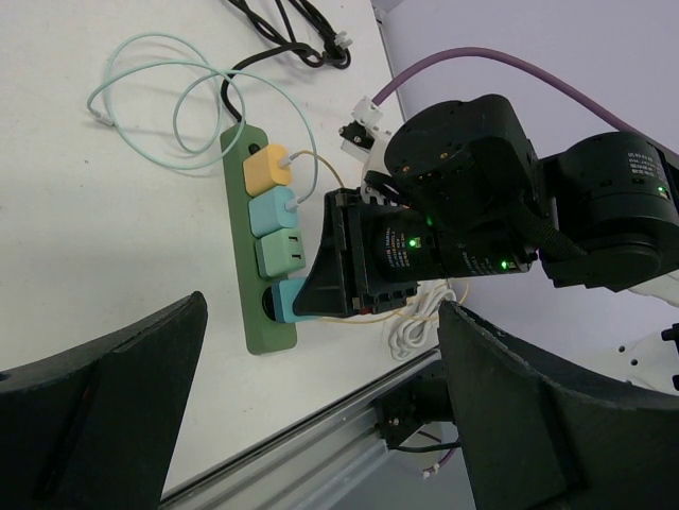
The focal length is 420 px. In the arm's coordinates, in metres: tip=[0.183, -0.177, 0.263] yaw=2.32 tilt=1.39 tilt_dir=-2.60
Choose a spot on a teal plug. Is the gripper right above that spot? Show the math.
Teal plug: pixel (279, 250)
Going straight down, the gripper lands at: (70, 369)
Gap right in the picture ≈ 0.129 m
Gap up in the picture ≈ 0.122 m
Picture right, in the arm's axes = (cos(yaw), sin(yaw)) = (cos(2.32), sin(2.32)) = (-0.681, 0.732)
Picture up, in the arm's axes = (-sin(yaw), cos(yaw)) = (-0.732, -0.681)
Move = gap right × picture right + gap up × picture up = 0.129 × (-0.681, 0.732) + 0.122 × (-0.732, -0.681) = (-0.177, 0.011) m
Goal = tip + move = (0.183, -0.177) + (-0.177, 0.011) = (0.006, -0.166) m
Distance to move = √((-0.177)² + 0.011²) = 0.177 m
Lined up (within 0.02 m)? 0.177 ≥ 0.02, so no
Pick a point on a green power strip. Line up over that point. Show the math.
Green power strip: pixel (267, 335)
Going straight down, the gripper lands at: (70, 369)
Gap right in the picture ≈ 0.156 m
Gap up in the picture ≈ 0.052 m
Picture right, in the arm's axes = (cos(yaw), sin(yaw)) = (cos(2.32), sin(2.32)) = (-0.681, 0.732)
Picture up, in the arm's axes = (-sin(yaw), cos(yaw)) = (-0.732, -0.681)
Move = gap right × picture right + gap up × picture up = 0.156 × (-0.681, 0.732) + 0.052 × (-0.732, -0.681) = (-0.144, 0.079) m
Goal = tip + move = (0.183, -0.177) + (-0.144, 0.079) = (0.039, -0.098) m
Distance to move = √((-0.144)² + 0.079²) = 0.164 m
Lined up to begin with (within 0.02 m)? 0.164 ≥ 0.02, so no
